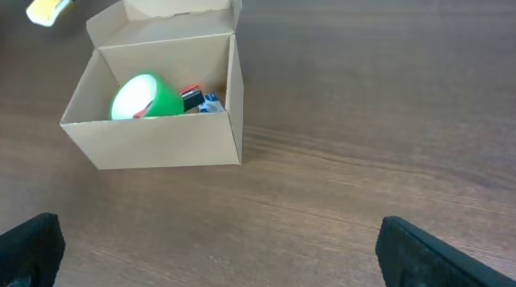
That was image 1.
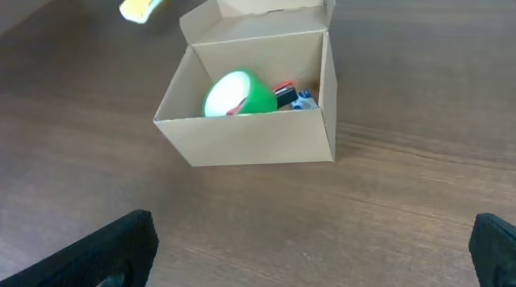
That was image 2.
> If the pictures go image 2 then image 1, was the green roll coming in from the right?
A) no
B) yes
B
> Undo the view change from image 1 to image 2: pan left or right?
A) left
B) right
B
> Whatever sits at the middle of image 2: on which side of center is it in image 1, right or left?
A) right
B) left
B
